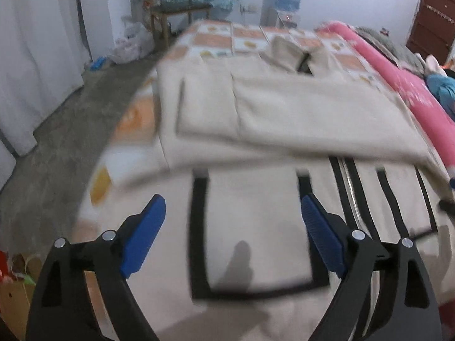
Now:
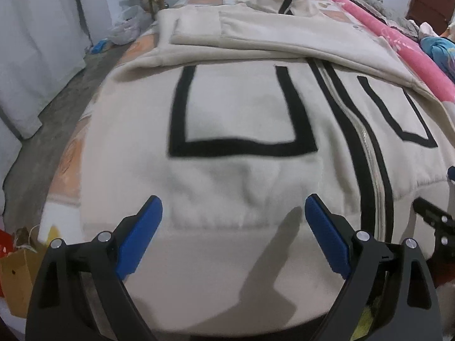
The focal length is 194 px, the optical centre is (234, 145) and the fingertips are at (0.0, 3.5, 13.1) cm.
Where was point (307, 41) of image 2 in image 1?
[330, 128]
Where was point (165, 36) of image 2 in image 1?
[169, 117]
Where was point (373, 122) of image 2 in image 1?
[384, 230]
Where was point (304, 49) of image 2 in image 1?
[328, 144]
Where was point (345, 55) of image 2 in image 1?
[368, 145]
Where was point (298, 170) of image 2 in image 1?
[311, 307]
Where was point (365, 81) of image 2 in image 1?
[383, 176]
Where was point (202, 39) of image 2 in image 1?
[214, 130]
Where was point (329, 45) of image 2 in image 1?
[353, 131]
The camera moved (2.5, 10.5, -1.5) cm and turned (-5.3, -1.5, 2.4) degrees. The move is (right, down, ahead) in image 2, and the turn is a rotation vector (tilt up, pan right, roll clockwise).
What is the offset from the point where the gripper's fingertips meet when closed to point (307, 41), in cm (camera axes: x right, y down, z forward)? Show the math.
Match in image 1: (330, 128)
Lens distortion: too large to triangulate
Depth by eye ≈ 24.7 cm
Right of the camera ≈ 11.1 cm
Down from the camera ≈ -15.9 cm
From the fingertips = (right, down, depth) - fingertips = (11.1, -15.9, 24.7) - (0.0, 3.5, 13.1) = (11.1, -19.4, 11.6) cm
Between the fingers? no
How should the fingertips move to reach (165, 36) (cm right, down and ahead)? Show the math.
Match in image 1: (169, 117)
Lens distortion: too large to triangulate
Depth by eye ≈ 23.9 cm
Right of the camera ≈ -10.1 cm
Down from the camera ≈ -16.0 cm
From the fingertips = (right, down, depth) - fingertips = (-10.1, -16.0, 23.9) - (0.0, 3.5, 13.1) = (-10.1, -19.5, 10.8) cm
Between the fingers? no
